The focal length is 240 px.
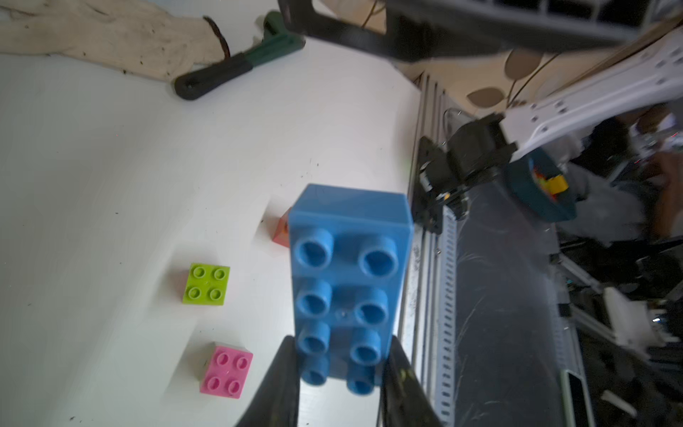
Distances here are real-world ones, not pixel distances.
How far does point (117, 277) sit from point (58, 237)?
0.053m

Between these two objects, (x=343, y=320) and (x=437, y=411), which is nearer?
(x=343, y=320)

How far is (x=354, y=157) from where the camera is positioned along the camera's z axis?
395 mm

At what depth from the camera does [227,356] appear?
199 mm

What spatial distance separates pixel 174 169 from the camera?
25.6 centimetres

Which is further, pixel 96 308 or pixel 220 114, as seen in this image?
pixel 220 114

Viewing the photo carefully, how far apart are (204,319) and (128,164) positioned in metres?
0.163

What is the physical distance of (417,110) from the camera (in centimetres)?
53.8

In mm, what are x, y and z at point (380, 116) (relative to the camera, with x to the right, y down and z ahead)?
(77, -173, 462)

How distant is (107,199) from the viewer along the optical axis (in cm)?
22.1

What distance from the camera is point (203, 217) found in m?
0.256

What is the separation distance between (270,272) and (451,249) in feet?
1.101

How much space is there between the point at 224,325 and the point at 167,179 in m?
0.153

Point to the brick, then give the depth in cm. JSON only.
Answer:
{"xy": [349, 281], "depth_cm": 6.8}

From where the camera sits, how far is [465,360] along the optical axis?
1.245 feet

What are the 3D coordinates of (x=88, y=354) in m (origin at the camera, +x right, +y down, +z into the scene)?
(-0.198, 0.104, 0.187)

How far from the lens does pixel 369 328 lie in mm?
73

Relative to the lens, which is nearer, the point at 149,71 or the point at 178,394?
the point at 178,394
